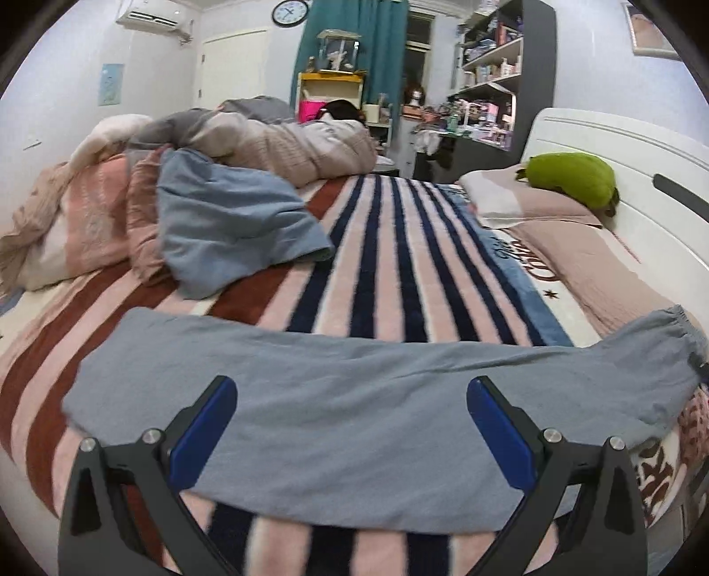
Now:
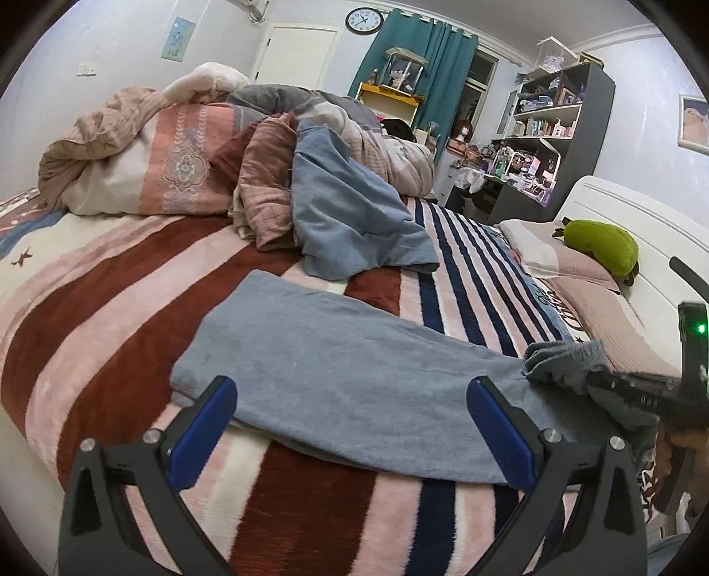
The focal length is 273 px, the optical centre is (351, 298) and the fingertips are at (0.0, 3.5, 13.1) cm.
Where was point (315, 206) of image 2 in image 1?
[173, 233]
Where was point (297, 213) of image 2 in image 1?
[160, 246]
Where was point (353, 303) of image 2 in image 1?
[204, 320]
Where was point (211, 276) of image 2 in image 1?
[106, 322]
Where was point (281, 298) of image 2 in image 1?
[144, 331]
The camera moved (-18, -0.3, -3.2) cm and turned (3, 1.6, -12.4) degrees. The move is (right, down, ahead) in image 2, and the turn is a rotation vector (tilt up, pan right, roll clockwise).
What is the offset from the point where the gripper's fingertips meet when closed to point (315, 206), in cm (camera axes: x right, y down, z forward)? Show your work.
Match in image 1: (173, 233)
Lens distortion: too large to triangulate
Estimated depth ~ 33.3 cm
Right of the camera ~ -4.6 cm
Down from the camera ~ -11.9 cm
From the fingertips = (right, down, depth) - fingertips = (-4.6, -11.9, 33.3) - (0.0, 3.5, 13.1) = (-4.6, -15.4, 20.2) cm
If I closed now, would that point be between the fingertips? no
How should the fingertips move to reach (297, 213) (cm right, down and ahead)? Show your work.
Match in image 1: (160, 246)
Lens distortion: too large to triangulate
Estimated depth ~ 33.0 cm
Right of the camera ~ -6.9 cm
Down from the camera ~ -10.9 cm
From the fingertips = (right, down, depth) - fingertips = (-6.9, -10.9, 33.0) - (0.0, 3.5, 13.1) = (-6.9, -14.4, 19.9) cm
If I closed now, would that point be between the fingertips? no
